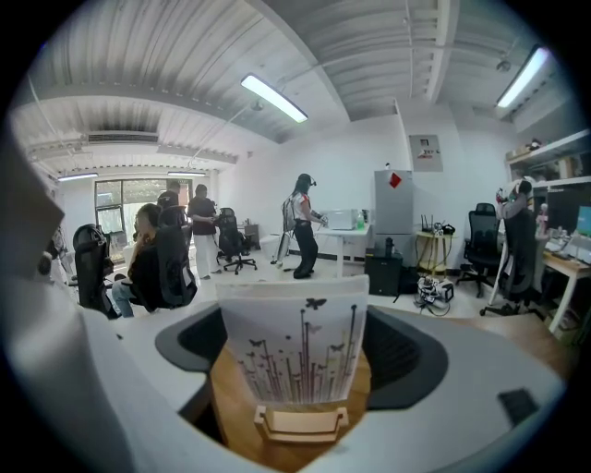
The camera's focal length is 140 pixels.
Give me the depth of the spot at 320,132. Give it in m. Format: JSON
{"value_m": 2.54}
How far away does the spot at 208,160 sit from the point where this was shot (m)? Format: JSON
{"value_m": 3.44}
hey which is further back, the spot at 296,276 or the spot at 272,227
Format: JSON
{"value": "spot at 272,227"}
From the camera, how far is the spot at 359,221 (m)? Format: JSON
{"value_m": 1.58}
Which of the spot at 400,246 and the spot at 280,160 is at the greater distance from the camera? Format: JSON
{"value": "spot at 280,160"}
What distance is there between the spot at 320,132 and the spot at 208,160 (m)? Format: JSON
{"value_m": 3.24}
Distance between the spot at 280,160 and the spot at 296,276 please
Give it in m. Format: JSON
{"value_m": 2.72}
